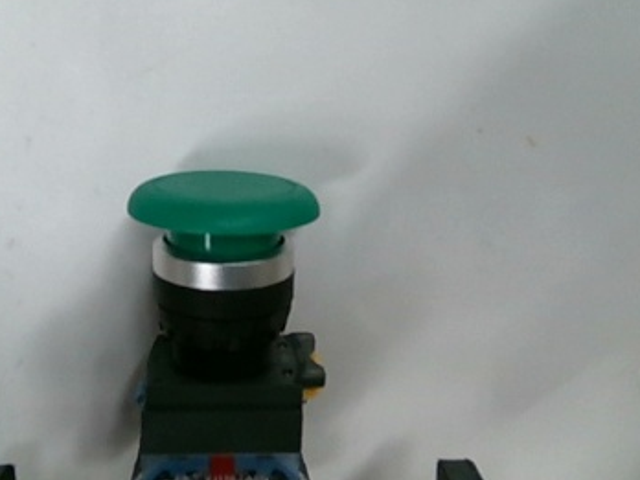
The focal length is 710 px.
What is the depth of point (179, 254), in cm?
13.6
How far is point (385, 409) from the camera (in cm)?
17.8
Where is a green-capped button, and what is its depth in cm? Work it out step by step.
Location: (219, 214)
Opposite edges: (131, 216), (317, 216)
Size in the image = 317 - 131 = 186 px
Physical size: about 3.5 cm
Distance from the camera = focal length * physical size / size in the image = 710 * 3.5 / 186 = 13.4 cm
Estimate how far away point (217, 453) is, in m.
0.140
